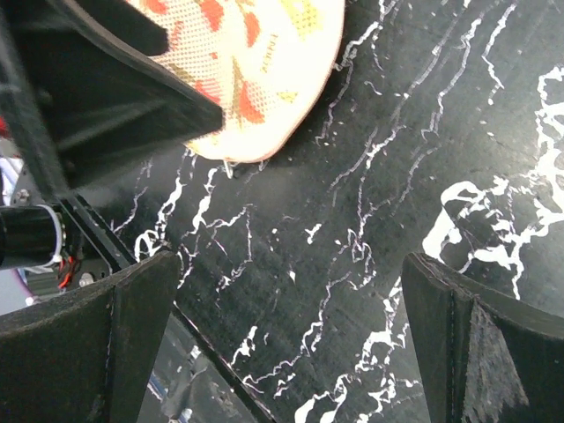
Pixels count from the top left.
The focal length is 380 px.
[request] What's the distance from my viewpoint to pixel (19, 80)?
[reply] Approx. 12.2cm
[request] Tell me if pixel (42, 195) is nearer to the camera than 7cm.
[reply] Nope
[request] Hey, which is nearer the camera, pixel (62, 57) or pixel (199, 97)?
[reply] Pixel (62, 57)
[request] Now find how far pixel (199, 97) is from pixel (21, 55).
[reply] Approx. 6.6cm
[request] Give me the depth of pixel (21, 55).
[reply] Approx. 12.8cm
